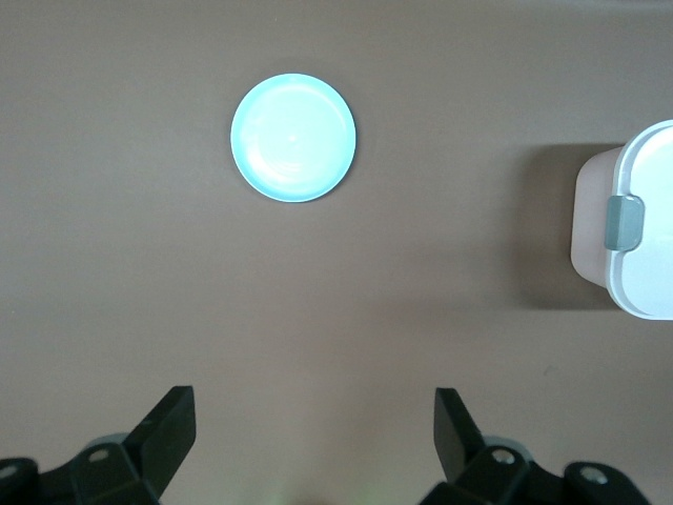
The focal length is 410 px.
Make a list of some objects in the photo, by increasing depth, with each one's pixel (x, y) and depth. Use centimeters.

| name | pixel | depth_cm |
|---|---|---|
| white plastic container | [623, 230] | 47.5 |
| light blue plate | [293, 137] | 61.2 |

